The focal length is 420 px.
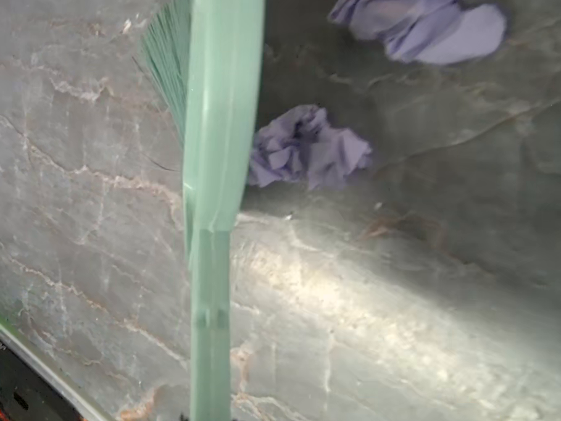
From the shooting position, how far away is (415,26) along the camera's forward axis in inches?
5.70

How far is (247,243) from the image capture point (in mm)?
178

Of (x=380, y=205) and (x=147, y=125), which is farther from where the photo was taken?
(x=147, y=125)

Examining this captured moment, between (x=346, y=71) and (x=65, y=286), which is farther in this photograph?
(x=65, y=286)

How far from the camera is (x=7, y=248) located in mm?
244

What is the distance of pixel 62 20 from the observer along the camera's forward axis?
198 millimetres

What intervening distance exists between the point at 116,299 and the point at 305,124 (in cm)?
13.2

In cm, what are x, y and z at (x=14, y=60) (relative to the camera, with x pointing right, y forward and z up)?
(-15.3, 21.6, 8.1)

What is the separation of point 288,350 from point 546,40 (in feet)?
0.430

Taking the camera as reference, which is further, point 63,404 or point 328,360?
point 63,404

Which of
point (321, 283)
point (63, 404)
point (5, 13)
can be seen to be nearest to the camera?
point (321, 283)

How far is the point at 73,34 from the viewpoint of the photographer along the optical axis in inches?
7.75

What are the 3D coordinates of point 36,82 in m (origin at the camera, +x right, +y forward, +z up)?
(-0.137, 0.212, 0.067)

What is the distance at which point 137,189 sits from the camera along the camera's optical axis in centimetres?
19.6

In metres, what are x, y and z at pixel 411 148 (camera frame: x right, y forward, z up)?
(0.042, 0.150, 0.019)

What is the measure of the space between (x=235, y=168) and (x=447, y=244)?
94 mm

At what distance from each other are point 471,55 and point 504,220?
0.049m

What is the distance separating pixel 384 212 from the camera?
156 millimetres

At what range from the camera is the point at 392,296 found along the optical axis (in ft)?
0.525

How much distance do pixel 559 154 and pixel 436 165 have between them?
0.103 feet

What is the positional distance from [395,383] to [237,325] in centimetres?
6.6

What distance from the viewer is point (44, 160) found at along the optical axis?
0.715 feet

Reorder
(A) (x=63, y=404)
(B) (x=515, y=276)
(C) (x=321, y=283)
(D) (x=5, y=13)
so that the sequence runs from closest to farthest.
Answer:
(B) (x=515, y=276), (C) (x=321, y=283), (D) (x=5, y=13), (A) (x=63, y=404)
